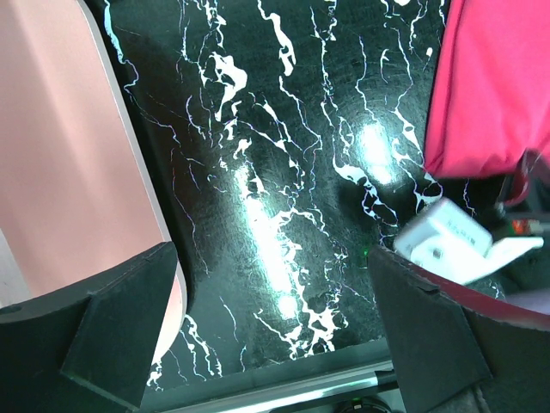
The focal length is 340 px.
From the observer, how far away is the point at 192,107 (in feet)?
0.998

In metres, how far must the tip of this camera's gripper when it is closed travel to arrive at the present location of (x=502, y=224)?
0.160

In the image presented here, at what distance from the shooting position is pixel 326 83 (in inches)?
11.61

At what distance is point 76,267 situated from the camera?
31.1 cm

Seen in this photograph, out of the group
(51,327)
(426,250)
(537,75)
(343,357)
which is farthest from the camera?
(343,357)

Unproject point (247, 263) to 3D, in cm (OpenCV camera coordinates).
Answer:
(-2.8, 5.4, 33.4)

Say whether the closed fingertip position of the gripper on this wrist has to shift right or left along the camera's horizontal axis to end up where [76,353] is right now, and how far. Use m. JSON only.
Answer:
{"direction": "left", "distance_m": 0.044}

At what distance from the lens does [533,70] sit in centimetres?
26.2

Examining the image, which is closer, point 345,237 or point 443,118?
point 443,118

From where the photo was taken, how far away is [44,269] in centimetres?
31.3

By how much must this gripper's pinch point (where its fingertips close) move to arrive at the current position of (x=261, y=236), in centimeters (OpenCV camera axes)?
(-1.2, 0.6, 17.8)

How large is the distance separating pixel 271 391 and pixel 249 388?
0.024m

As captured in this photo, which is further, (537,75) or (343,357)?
(343,357)

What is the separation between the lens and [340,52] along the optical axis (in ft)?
0.949

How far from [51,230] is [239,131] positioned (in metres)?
0.195

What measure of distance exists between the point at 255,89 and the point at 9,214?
252mm

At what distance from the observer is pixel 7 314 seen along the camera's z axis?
69 mm

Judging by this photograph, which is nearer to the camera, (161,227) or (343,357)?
(161,227)

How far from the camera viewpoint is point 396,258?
0.403ft

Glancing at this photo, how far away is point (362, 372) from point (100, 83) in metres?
0.378

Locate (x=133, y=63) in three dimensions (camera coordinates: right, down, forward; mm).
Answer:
(-128, -131, 298)

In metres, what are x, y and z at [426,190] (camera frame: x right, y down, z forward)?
(0.140, -0.018, 0.311)

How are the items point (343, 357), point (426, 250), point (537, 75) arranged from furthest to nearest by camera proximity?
point (343, 357), point (537, 75), point (426, 250)

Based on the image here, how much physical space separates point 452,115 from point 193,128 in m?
0.224

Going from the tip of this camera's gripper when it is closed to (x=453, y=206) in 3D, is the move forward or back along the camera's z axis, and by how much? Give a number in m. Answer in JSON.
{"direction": "forward", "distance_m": 0.058}

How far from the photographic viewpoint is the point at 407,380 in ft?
0.352

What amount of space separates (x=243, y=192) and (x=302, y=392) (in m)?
0.227
